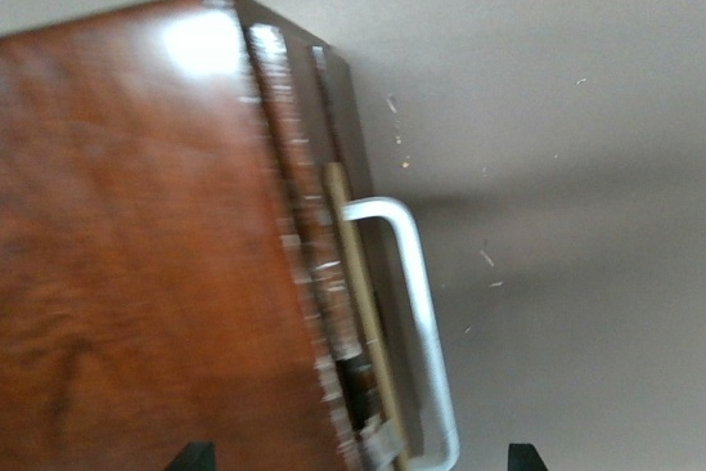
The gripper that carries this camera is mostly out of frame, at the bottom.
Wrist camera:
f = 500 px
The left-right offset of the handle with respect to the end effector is 3.2cm right.
